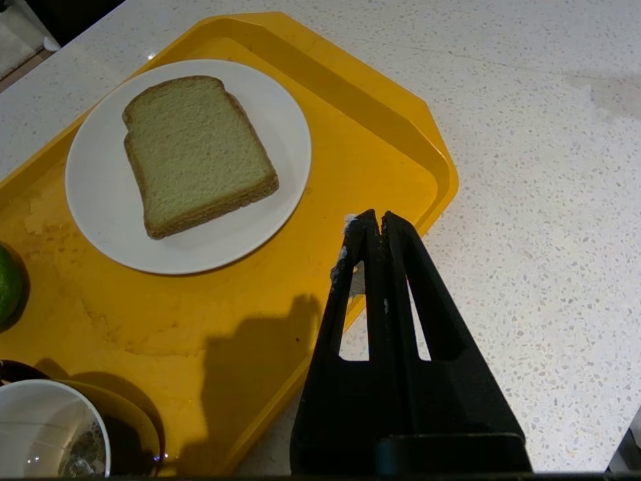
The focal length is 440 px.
Let me know whether the spot at pixel <178, 146> is farther from the camera than 20 cm. Return a boolean. -> true
Work out how far the spot at pixel <535, 71> is from the camera's viewpoint. Round it. Reply in plain English. -> Depth: 41 cm.
The spot at pixel <439, 178> closer than 89 cm to the lens? Return a boolean. -> true
please estimate depth for the spot at pixel <243, 242>
Round it. Reply in plain English. -> That's 36 cm.
How distant is the spot at pixel <252, 299> from the spot at pixel <162, 137>? Round it. Reply in plain English. -> About 16 cm.
The spot at pixel <163, 65> and the spot at pixel <252, 299>: which of them is farther from the lens? Reply in plain English. -> That would be the spot at pixel <163, 65>.
Tell me the distance from the camera to the spot at pixel <162, 137>. Round it. Reply in plain English. -> The spot at pixel <162, 137> sits about 37 cm away.
Estimate how far the spot at pixel <163, 65> lies from the spot at pixel <535, 71> in the physical scene. Round it. Reply in plain English. -> ~35 cm
